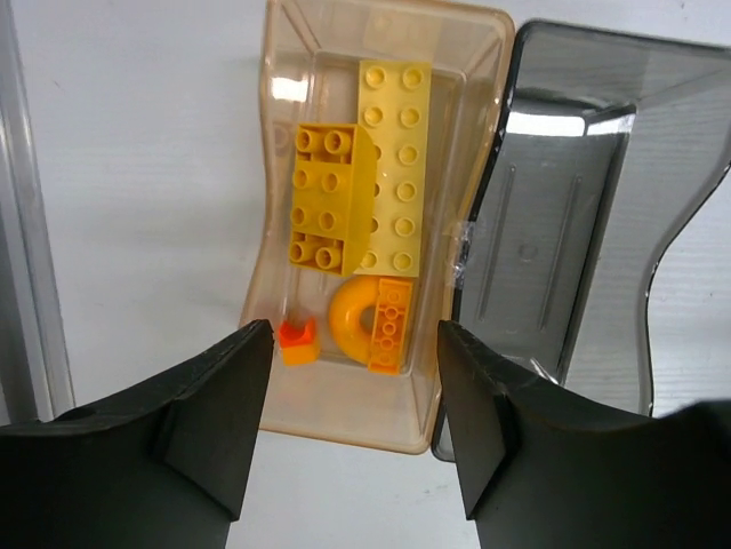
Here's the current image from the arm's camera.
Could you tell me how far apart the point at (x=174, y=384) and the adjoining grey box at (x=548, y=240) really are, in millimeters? 187mm
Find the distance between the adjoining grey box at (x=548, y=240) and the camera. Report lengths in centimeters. 22.0cm
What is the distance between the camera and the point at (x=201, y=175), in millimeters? 222mm
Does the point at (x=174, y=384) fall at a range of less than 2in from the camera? no
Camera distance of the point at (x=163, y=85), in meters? 0.214m
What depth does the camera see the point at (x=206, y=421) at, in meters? 0.090m
